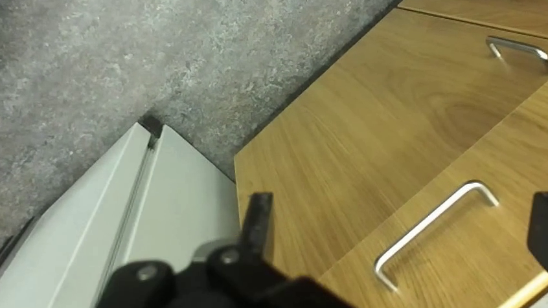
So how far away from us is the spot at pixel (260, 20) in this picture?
Approx. 105.4 centimeters.

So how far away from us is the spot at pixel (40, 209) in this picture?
Approx. 110.2 centimeters.

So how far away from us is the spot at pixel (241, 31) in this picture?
Approx. 105.8 centimeters.

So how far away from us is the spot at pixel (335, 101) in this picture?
Approx. 82.1 centimeters.

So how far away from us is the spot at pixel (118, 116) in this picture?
Approx. 107.2 centimeters.

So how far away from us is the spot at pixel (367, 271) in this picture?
Approx. 40.7 centimeters.

